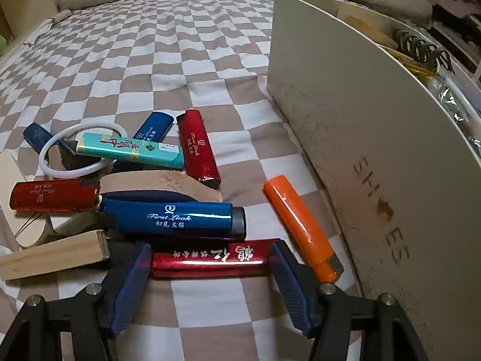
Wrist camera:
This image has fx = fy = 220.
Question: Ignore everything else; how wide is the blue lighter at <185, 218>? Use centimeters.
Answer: About 1.8 centimeters.

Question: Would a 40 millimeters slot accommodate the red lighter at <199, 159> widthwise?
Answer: Yes

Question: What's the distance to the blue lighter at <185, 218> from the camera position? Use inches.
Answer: Roughly 4.8 inches.

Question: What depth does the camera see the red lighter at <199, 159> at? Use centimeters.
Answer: I'd say 16.0 centimeters.

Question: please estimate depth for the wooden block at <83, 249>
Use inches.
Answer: Around 4.2 inches.

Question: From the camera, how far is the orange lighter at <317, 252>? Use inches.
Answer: Close to 4.8 inches.

